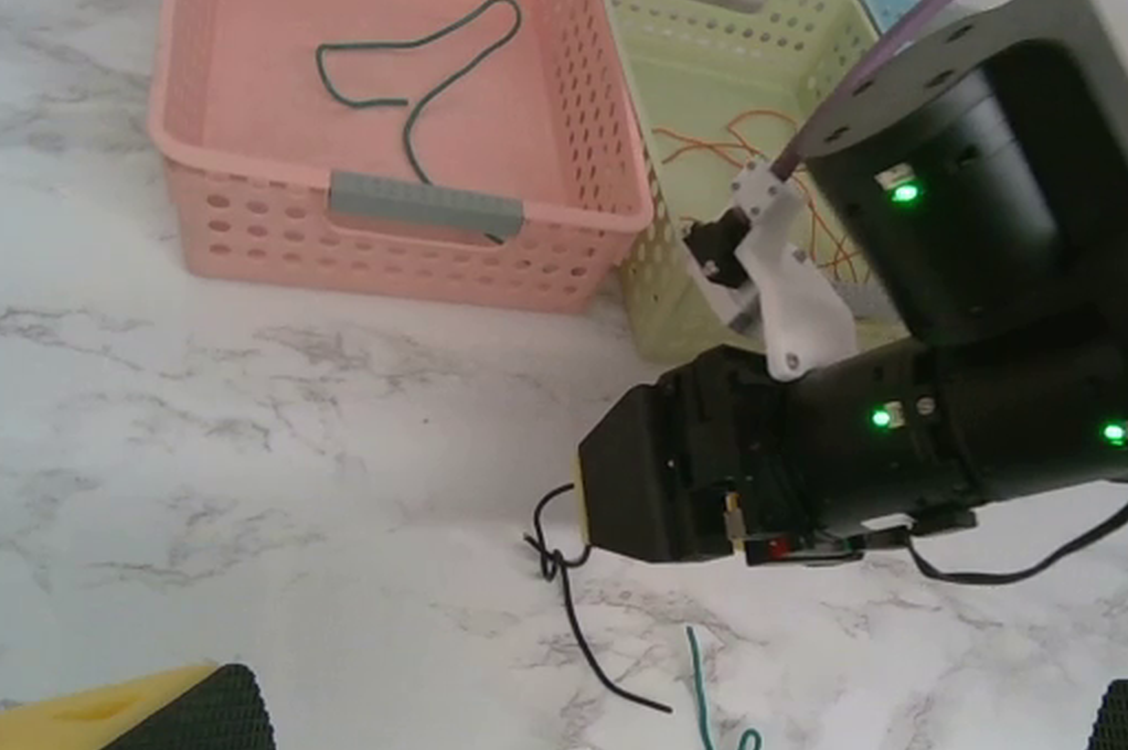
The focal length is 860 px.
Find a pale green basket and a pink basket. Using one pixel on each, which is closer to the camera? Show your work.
Pale green basket: at (707, 62), depth ~ 62.3 cm
Pink basket: at (294, 190), depth ~ 34.4 cm
Compare the depths: 34.4 < 62.3
Closer: pink basket
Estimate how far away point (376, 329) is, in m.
0.415
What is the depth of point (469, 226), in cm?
37.2
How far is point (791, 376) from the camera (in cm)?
28.2
